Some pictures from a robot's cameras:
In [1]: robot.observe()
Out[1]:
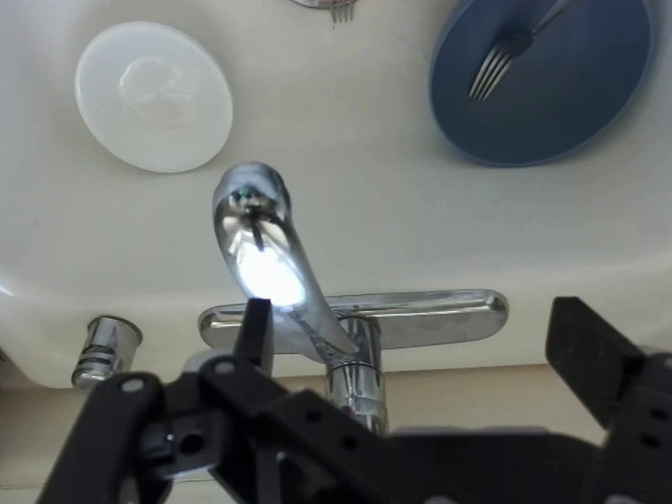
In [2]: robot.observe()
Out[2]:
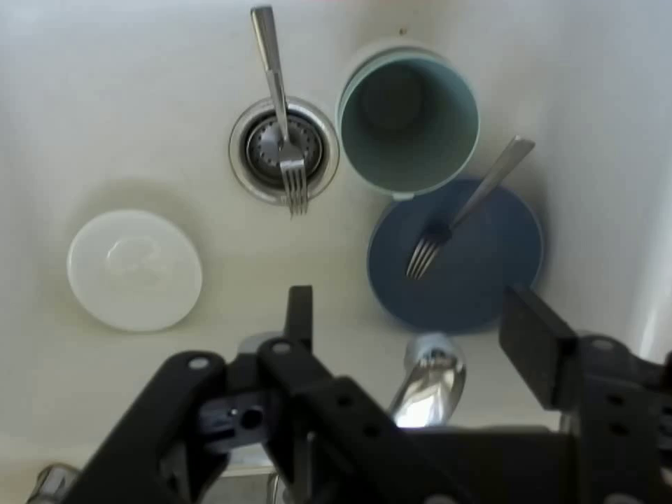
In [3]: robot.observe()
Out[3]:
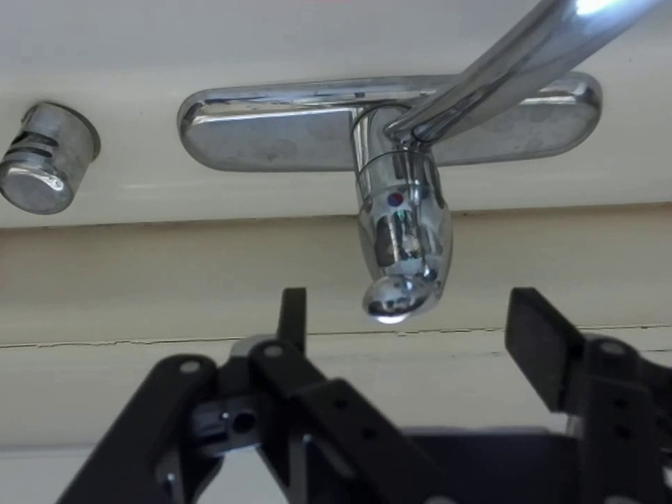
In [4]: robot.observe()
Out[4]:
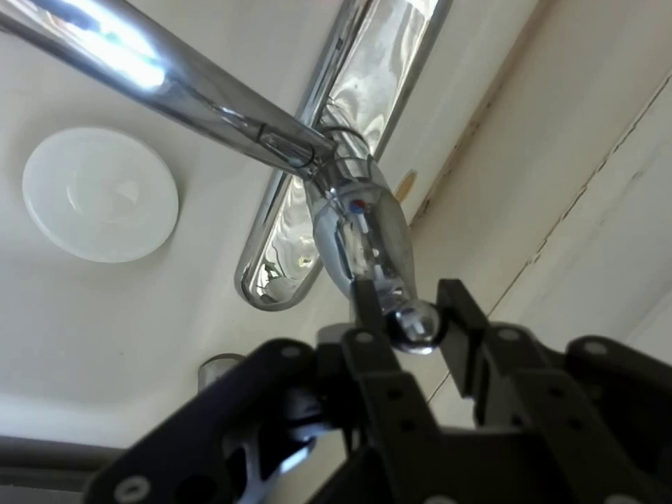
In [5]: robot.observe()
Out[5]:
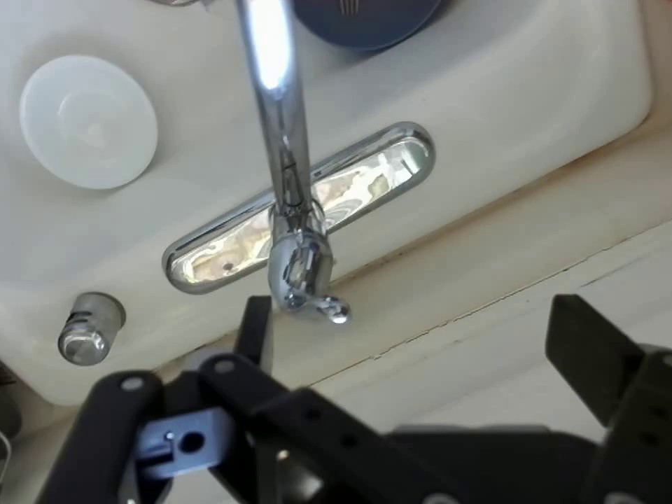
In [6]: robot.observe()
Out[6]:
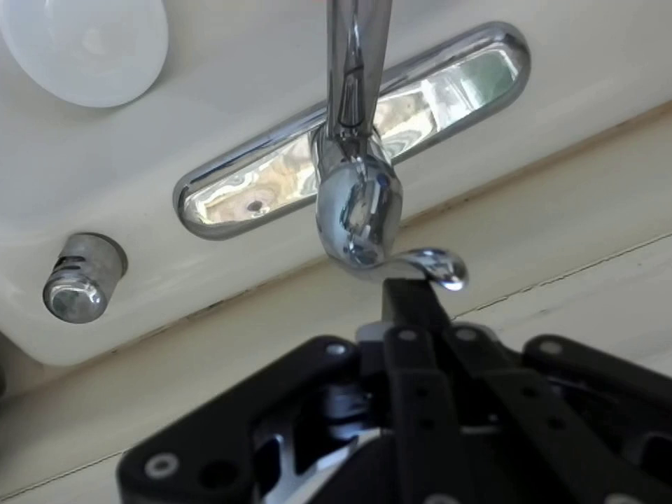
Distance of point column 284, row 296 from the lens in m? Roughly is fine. I'd say 0.39 m.
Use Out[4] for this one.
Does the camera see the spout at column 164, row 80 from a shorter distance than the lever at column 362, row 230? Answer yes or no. yes
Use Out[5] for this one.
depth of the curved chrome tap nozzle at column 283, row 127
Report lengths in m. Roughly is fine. Depth: 0.31 m.
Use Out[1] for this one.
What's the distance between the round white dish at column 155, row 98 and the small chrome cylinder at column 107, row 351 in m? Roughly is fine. Roughly 0.23 m in a straight line.
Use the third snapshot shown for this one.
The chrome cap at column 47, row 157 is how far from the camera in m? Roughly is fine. I'd say 0.28 m.
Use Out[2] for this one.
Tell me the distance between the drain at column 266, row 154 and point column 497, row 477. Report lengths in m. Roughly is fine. 0.47 m or so.
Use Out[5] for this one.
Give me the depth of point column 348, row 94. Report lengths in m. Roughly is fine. Around 0.48 m.
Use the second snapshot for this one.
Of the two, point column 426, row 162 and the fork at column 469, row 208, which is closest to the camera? Pretty sure it's point column 426, row 162.
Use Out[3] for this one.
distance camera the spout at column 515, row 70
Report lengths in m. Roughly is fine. I'd estimate 0.19 m.
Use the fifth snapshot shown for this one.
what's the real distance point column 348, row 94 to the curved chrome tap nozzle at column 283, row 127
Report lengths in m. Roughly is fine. I get 0.19 m.
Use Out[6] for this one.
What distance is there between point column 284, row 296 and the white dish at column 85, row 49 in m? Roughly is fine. They're about 0.28 m apart.
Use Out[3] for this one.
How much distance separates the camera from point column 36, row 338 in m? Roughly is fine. Somewhere near 0.34 m.
